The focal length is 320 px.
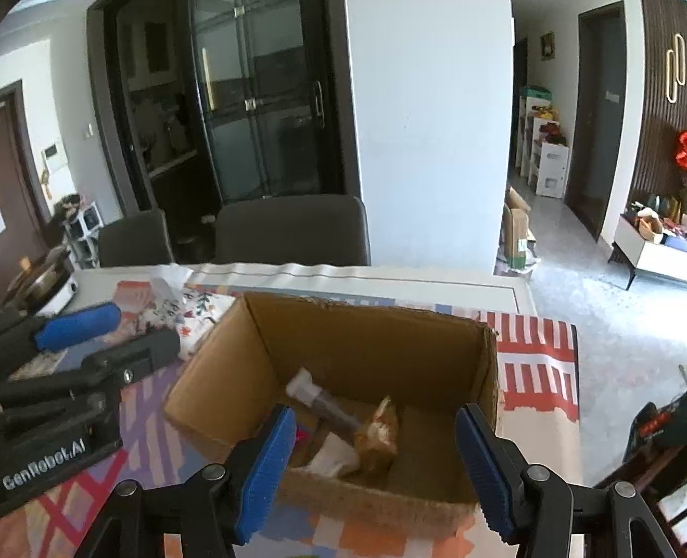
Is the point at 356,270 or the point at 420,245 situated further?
the point at 420,245

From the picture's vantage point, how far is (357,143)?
3.983 ft

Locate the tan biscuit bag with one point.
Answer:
(379,433)

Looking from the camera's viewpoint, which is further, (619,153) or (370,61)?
(619,153)

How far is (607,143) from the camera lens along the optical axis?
1.861 metres

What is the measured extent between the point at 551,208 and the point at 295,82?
260.9 centimetres

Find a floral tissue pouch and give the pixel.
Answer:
(189, 311)

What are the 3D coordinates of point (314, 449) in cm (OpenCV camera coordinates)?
(-3.4, 17.7, 30.1)

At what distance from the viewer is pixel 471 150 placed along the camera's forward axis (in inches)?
43.73

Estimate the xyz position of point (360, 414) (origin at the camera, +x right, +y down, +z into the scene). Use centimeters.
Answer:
(1.8, 14.9, 33.4)

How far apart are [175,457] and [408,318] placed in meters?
0.331

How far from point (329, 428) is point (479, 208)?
1179mm

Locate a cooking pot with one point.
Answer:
(43, 282)

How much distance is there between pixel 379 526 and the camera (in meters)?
0.228

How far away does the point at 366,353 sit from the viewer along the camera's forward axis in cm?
29.3

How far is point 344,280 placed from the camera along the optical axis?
1.901ft

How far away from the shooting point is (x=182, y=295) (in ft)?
1.521

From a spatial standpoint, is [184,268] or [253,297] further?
[184,268]

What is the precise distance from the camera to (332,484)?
15.0cm

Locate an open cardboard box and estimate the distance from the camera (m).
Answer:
[371, 339], 0.279 m

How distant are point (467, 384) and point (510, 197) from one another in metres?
1.314
